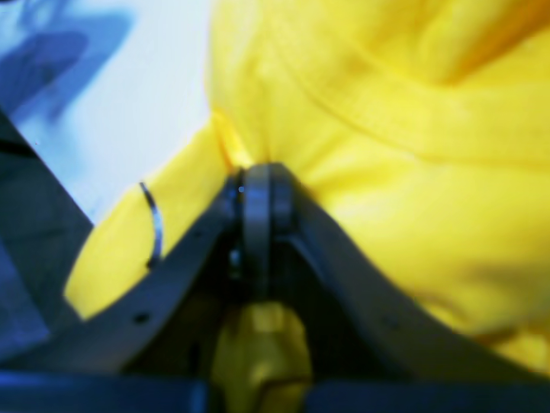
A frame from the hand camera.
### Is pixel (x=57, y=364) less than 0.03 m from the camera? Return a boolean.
false

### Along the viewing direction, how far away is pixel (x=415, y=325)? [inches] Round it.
The depth is 2 in.

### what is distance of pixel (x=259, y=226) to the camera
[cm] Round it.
Pixel (x=259, y=226) sits about 9 cm away.

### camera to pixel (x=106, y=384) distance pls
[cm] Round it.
4 cm from the camera.

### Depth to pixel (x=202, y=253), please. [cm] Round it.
It's roughly 8 cm from the lens.

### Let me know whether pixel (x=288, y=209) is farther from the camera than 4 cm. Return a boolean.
true

